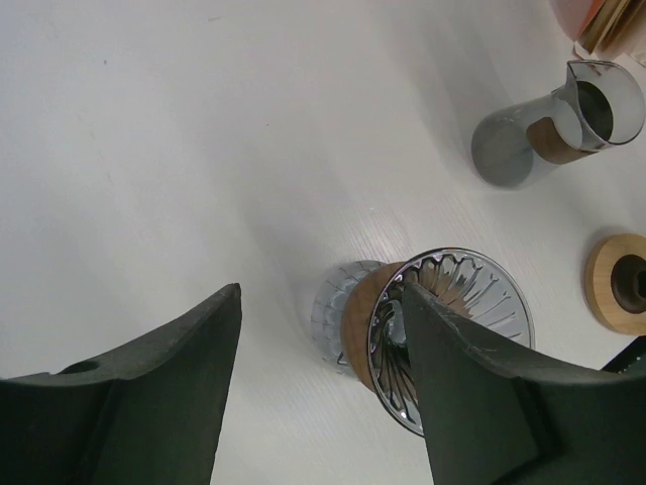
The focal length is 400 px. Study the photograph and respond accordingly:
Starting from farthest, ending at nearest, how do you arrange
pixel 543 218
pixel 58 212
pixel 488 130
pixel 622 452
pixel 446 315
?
pixel 543 218, pixel 488 130, pixel 58 212, pixel 446 315, pixel 622 452

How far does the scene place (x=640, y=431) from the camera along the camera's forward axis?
4.1 centimetres

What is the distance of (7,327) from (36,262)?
5.5cm

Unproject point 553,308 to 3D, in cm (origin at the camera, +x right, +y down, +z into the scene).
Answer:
(25.7, 7.8, 43.0)

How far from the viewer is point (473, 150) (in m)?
0.42

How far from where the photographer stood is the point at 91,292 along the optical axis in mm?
321

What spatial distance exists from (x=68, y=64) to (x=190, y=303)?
9.18 inches

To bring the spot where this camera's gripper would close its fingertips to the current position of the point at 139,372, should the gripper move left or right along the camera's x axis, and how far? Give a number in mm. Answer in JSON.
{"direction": "left", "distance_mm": 31}

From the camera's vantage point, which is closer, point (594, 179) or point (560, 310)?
point (560, 310)

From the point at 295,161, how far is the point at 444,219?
167 millimetres

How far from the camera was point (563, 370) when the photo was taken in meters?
0.07

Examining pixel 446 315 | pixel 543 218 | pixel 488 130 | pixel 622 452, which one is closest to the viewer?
pixel 622 452

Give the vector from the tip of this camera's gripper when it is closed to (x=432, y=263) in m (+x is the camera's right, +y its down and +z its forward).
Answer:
(0.066, -0.003, 0.080)

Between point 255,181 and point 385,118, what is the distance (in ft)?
0.50

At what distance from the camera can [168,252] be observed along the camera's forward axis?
13.38 inches

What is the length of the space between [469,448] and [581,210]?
47.2cm

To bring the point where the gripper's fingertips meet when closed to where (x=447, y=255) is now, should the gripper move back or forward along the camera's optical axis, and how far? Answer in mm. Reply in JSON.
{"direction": "forward", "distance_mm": 80}

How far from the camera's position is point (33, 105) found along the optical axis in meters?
0.33

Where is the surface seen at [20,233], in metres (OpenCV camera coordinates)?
(-0.245, -0.003, 0.314)

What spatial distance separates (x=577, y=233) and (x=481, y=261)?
11.61 inches

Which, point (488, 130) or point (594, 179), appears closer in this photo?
point (488, 130)

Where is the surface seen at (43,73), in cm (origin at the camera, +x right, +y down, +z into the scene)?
(-23.9, -14.1, 33.3)

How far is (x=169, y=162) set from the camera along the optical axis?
1.144ft

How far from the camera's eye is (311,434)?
35.2 centimetres

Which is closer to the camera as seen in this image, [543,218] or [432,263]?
[432,263]

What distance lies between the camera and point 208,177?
356mm

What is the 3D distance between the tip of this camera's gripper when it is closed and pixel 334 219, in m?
0.23
